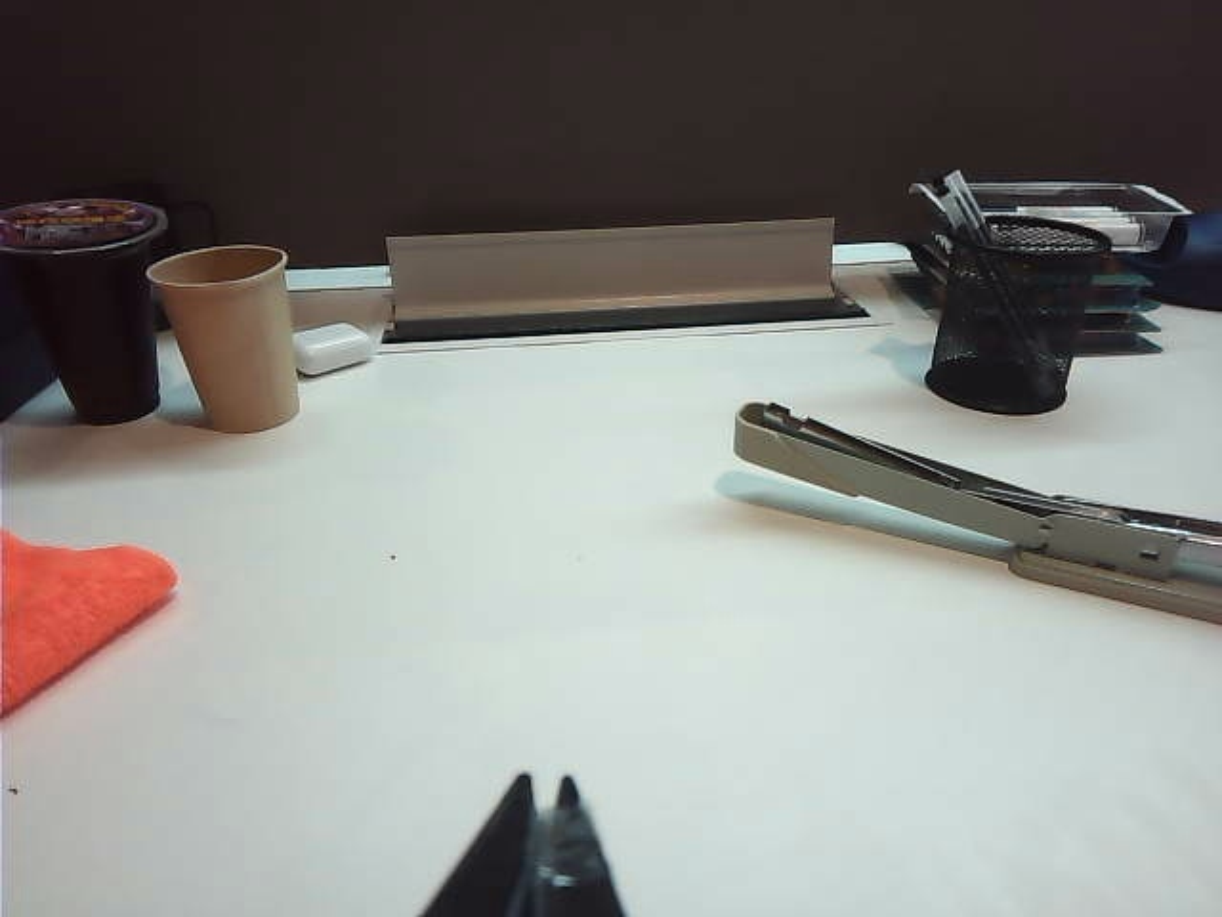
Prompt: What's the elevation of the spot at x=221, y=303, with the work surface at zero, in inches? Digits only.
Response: 3.2

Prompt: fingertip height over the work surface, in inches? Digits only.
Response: 6.1

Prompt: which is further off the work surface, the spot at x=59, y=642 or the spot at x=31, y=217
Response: spot at x=31, y=217

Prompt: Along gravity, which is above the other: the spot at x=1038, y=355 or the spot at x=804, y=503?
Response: spot at x=1038, y=355

